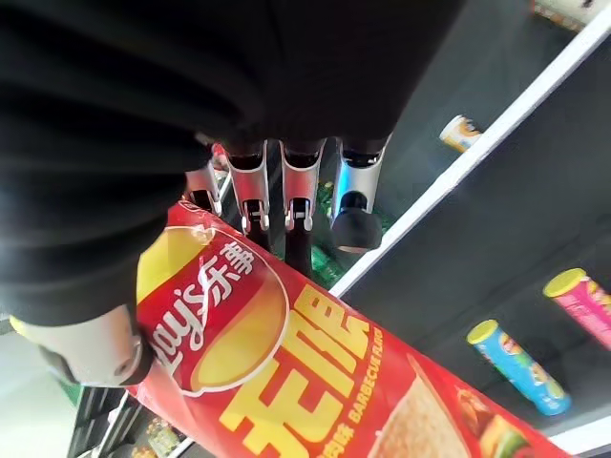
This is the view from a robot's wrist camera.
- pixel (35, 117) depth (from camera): 4.4 cm
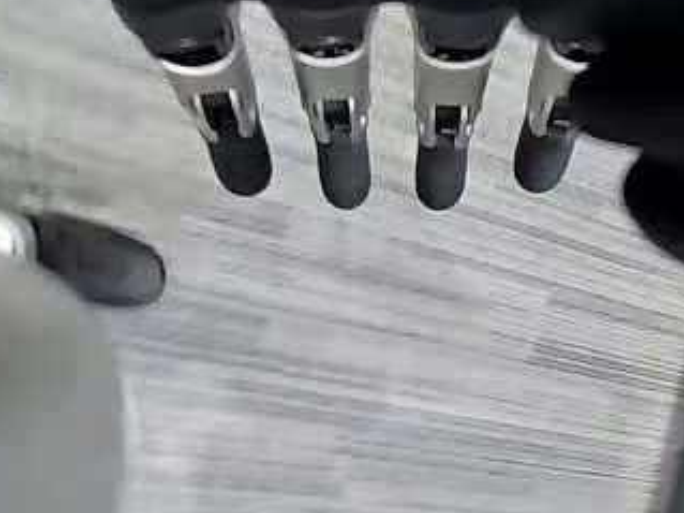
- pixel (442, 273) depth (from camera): 67.3 cm
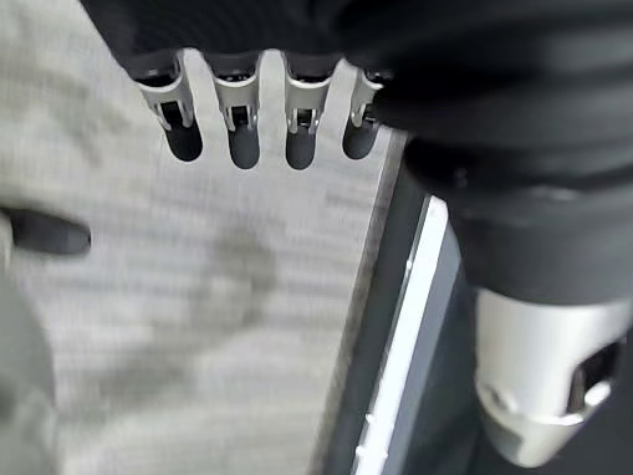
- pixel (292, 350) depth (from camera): 72.3 cm
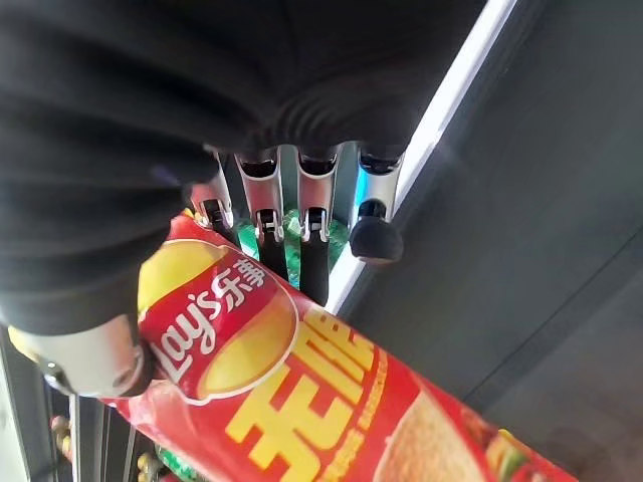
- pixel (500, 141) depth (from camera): 43.7 cm
